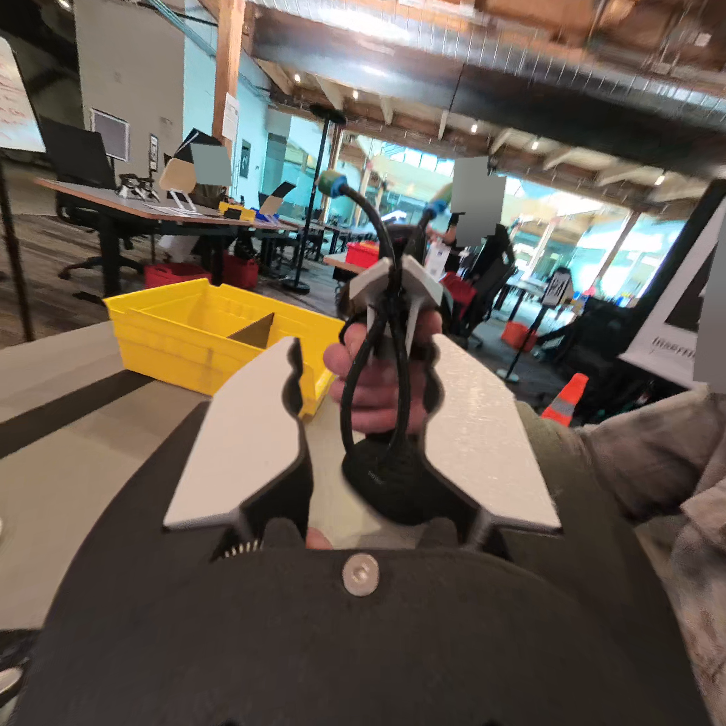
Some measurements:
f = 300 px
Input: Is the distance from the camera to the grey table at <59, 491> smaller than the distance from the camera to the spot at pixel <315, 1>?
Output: yes
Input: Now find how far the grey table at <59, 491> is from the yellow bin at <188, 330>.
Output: About 19.8 centimetres, straight-line.
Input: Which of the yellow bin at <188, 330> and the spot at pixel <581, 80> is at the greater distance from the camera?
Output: The spot at pixel <581, 80>, by depth.
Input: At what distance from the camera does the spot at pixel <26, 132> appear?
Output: Estimated at 110.4 centimetres.
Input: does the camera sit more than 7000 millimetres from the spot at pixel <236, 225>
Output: no
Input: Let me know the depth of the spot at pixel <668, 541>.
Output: Looks like 31.8 centimetres.
